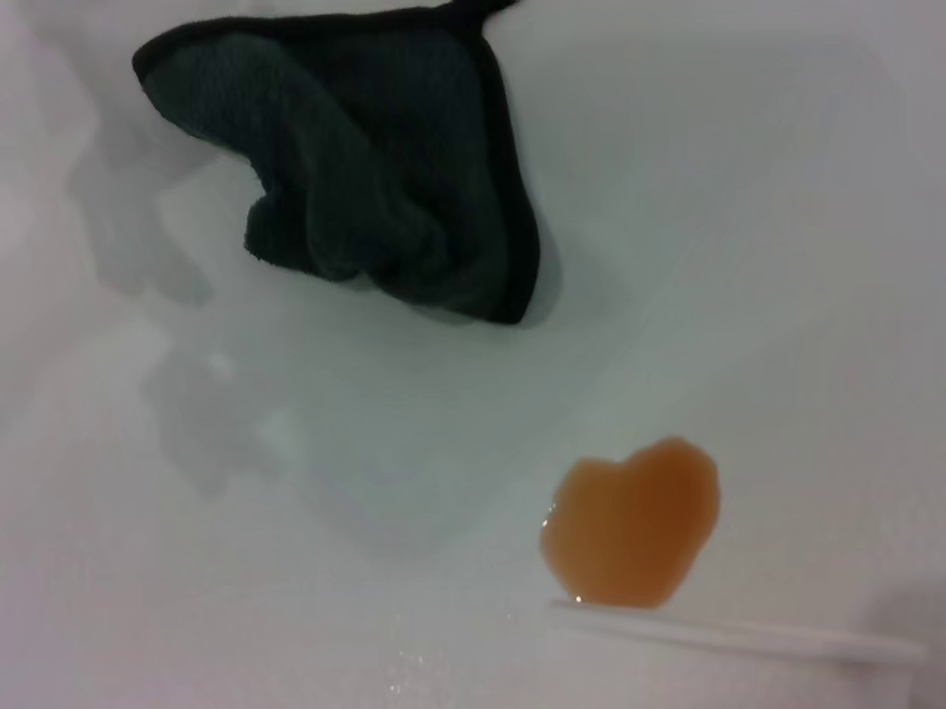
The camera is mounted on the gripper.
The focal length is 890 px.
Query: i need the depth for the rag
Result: 0.256 meters
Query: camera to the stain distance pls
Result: 0.227 meters
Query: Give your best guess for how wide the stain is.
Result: 0.038 meters
